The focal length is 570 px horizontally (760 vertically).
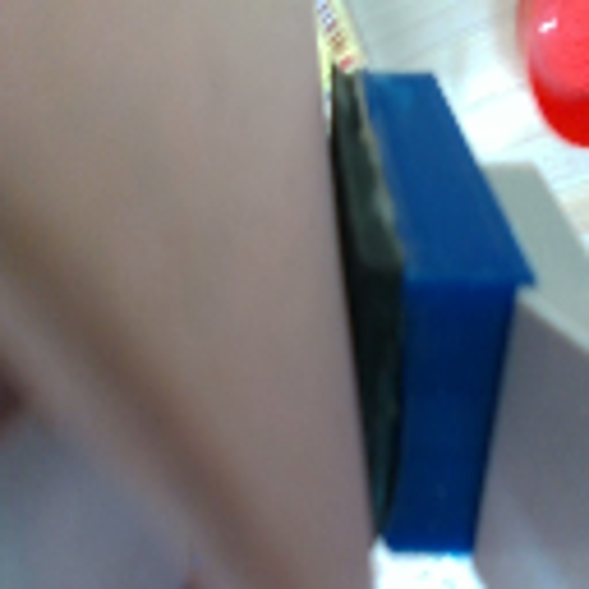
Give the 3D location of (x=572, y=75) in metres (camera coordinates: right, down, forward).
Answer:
(0.205, -0.120, 0.424)

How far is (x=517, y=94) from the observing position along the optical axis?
427 mm

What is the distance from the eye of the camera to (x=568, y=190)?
1.492 ft

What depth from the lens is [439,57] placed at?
41.6cm

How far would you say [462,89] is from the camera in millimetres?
424

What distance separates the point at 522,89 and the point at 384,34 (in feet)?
0.36

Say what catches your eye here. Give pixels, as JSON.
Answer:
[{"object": "pink mug", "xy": [163, 278]}]

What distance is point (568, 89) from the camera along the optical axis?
427 millimetres

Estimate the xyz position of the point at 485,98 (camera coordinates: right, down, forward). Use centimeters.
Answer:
(14.2, -10.8, 42.7)

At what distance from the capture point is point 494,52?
0.42 meters

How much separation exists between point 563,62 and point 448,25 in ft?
0.29

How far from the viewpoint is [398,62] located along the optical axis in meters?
0.41

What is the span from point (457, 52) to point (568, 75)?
0.09 metres

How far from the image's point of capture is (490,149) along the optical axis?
1.445 ft

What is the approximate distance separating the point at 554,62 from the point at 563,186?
0.07 meters
